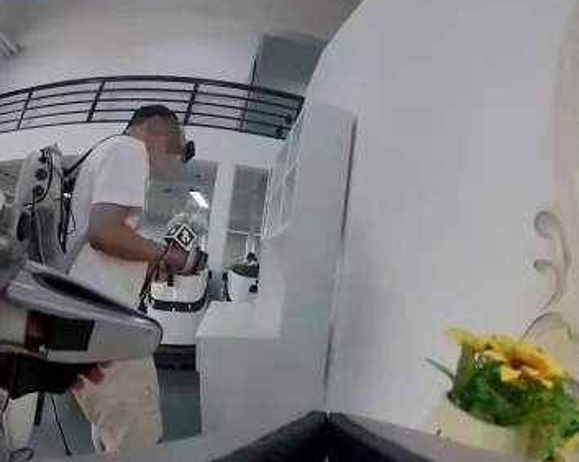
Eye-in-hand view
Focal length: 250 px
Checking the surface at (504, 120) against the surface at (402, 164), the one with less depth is the surface at (504, 120).
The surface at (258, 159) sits three hundred nineteen centimetres from the camera.
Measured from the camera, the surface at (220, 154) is three hundred fifteen centimetres away.
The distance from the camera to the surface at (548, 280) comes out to twenty centimetres.
